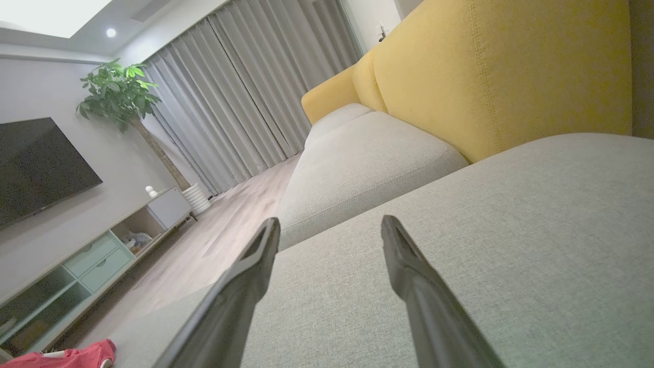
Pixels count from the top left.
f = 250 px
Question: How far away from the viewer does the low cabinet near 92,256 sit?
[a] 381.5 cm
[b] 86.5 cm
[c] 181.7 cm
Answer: c

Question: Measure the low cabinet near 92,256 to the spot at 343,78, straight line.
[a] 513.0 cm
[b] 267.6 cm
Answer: b

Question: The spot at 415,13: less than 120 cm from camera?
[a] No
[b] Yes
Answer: b

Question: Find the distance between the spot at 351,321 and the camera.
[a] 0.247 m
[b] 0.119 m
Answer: a

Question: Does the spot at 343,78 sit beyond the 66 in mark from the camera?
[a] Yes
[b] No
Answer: a

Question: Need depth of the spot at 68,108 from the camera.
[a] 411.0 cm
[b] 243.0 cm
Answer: b

